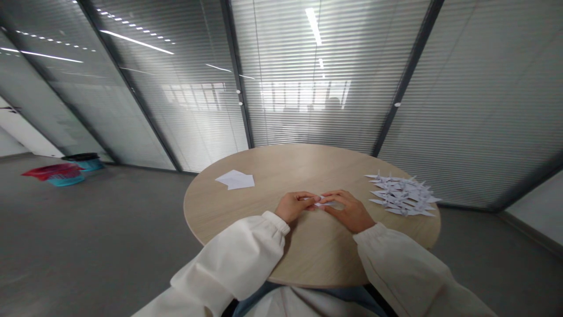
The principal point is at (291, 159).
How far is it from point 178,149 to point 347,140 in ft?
6.77

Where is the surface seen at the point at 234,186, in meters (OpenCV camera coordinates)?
(-0.197, 0.125, 0.482)

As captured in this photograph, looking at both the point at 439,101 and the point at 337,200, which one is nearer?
the point at 337,200

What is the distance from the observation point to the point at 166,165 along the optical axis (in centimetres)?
196.9

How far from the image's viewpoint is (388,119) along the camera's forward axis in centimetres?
98.8

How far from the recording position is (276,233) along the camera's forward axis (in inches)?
9.88

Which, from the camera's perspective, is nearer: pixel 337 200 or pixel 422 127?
pixel 337 200

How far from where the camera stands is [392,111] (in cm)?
96.2

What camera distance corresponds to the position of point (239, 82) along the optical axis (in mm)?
1041

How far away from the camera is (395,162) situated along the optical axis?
109.2 cm

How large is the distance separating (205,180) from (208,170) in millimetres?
88

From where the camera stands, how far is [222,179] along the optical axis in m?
0.52

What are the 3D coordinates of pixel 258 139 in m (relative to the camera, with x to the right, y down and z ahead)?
(-0.311, -0.250, 1.332)

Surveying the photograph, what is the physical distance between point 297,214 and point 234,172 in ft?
1.25

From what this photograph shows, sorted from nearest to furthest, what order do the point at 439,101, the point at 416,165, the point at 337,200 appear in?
the point at 337,200 → the point at 439,101 → the point at 416,165

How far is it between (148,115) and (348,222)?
218.8 centimetres

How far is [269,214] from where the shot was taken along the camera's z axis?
0.29m

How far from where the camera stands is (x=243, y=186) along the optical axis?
0.49 meters

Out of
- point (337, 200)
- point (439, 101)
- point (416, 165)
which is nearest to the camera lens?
point (337, 200)

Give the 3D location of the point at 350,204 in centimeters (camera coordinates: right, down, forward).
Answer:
(12.1, 12.3, 29.1)

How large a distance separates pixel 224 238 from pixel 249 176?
1.027 feet

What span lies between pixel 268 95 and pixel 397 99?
758.8cm
